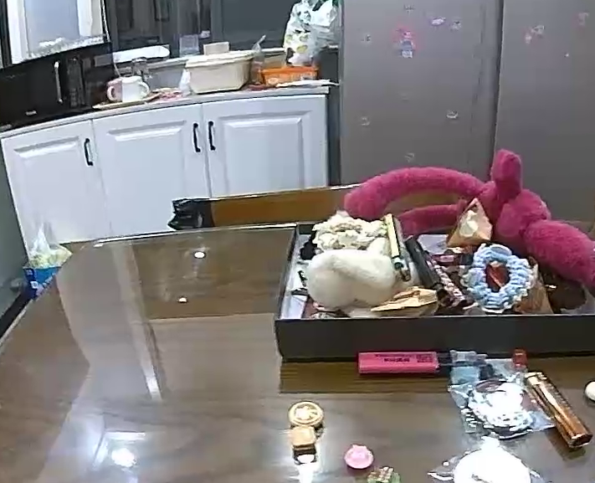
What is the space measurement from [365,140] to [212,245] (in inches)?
34.87

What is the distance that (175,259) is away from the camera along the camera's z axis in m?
0.653

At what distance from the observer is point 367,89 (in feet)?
4.586

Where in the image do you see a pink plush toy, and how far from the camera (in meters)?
[515, 217], 0.466 meters

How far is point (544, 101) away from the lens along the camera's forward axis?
1.361 m

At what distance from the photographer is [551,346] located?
0.410 metres

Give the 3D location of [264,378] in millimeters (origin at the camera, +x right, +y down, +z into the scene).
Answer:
(-29, 114, 423)

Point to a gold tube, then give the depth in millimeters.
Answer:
(559, 409), 336 millimeters

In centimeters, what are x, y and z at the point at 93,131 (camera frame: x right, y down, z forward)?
(-79.0, -44.8, 185.7)

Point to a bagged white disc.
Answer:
(492, 482)

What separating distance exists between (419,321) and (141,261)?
0.395 metres

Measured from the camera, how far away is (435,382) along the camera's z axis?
401 millimetres

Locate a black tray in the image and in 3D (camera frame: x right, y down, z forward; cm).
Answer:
(440, 336), at (12.0, 7.8, 41.6)

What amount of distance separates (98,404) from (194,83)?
5.478ft

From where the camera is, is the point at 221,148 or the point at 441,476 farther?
the point at 221,148

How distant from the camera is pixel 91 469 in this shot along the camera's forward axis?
0.337m

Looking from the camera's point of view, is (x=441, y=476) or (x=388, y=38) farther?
(x=388, y=38)

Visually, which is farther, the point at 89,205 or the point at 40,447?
the point at 89,205

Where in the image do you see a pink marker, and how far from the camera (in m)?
(398,361), 0.412 m

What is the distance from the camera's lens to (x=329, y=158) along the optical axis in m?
1.911

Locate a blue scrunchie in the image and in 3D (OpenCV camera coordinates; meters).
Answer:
[494,277], at (0.179, 0.030, 0.445)

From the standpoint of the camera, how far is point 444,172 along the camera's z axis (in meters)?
0.511

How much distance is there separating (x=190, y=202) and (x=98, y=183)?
4.354 ft
